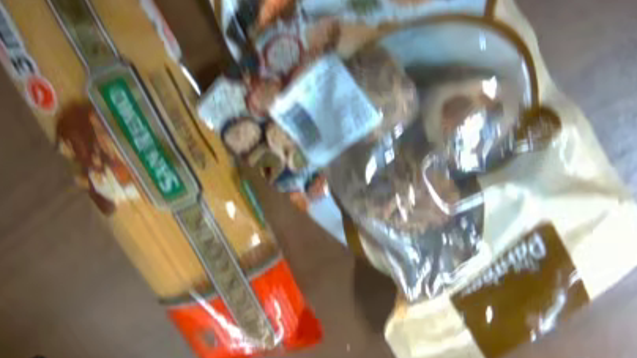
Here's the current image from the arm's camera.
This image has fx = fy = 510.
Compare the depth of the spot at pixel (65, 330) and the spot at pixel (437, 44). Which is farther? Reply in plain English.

the spot at pixel (65, 330)

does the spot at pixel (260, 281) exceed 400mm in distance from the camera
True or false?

false

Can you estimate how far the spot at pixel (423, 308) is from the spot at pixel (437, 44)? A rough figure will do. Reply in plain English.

They're about 144mm apart.

